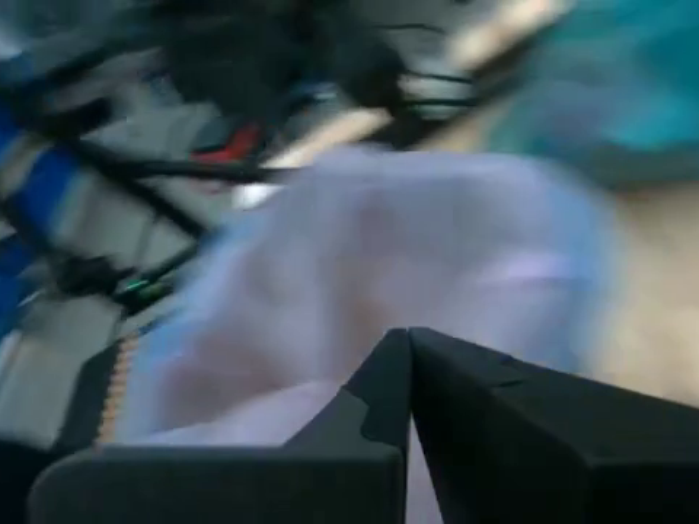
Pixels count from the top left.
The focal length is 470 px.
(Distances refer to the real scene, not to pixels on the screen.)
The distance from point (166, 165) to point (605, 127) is 53.3 cm.
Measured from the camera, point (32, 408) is 276.3 cm away.
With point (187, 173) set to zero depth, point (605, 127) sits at -27.9 cm.
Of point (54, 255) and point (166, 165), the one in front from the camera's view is point (166, 165).
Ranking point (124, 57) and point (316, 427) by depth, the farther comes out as point (124, 57).
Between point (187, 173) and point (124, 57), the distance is 42.6 cm.
